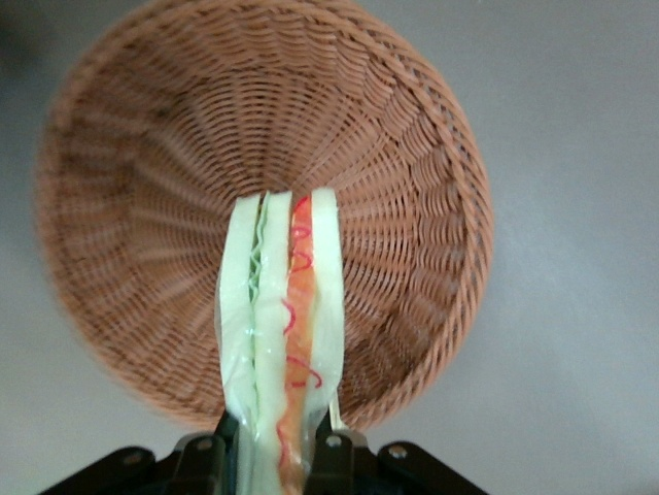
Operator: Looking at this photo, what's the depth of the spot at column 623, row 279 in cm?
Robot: roughly 28.0 cm
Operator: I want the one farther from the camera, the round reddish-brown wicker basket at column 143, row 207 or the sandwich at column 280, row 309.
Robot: the round reddish-brown wicker basket
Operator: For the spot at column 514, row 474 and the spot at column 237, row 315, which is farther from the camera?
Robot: the spot at column 514, row 474
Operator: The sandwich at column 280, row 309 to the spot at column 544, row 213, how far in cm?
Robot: roughly 22.1 cm
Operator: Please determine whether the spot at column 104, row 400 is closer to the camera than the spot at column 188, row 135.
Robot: nope
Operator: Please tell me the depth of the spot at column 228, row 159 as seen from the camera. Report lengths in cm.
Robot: roughly 27.5 cm
